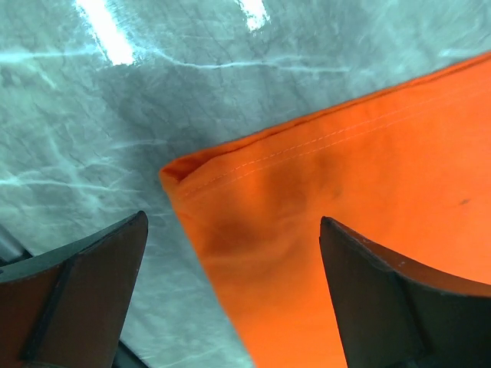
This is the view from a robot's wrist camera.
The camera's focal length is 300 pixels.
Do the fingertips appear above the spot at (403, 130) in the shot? No.
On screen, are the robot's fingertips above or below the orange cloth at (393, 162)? Below.
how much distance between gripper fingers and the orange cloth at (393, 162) 10.4 centimetres.
